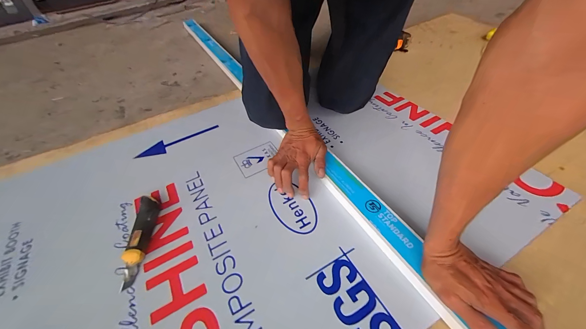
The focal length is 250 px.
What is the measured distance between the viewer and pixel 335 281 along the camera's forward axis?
0.358 metres

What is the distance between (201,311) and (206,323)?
17mm

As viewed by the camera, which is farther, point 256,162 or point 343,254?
point 256,162

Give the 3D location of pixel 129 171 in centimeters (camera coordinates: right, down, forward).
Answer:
(-36.5, 1.5, 55.6)

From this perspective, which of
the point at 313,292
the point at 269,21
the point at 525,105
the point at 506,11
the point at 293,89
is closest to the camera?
the point at 525,105

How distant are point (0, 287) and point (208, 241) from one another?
32.6cm

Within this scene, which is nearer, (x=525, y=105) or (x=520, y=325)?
(x=525, y=105)

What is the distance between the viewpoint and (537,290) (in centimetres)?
33.0

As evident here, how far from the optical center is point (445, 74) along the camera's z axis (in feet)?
2.397

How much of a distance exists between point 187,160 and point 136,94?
0.364 metres

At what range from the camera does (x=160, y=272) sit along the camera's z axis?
389 millimetres

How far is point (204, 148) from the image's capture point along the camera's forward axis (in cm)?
65.8

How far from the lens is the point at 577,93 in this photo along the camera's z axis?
15.2 cm

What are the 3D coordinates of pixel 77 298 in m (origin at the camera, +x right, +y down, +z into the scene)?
(-0.443, 0.276, 0.512)

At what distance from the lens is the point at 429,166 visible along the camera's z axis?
515 mm

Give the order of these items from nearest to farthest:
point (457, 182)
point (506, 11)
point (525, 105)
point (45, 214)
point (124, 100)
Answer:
point (525, 105)
point (457, 182)
point (45, 214)
point (124, 100)
point (506, 11)

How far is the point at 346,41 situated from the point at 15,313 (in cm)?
71.4

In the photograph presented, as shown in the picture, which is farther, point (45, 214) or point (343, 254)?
point (45, 214)

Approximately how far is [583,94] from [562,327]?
0.312 m

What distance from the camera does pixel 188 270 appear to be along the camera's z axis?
386 millimetres

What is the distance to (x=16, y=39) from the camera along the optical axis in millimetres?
1245

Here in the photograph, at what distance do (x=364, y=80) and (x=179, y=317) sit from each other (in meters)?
0.524

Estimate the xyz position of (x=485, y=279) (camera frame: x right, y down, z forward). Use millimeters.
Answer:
(228, 137, 295)
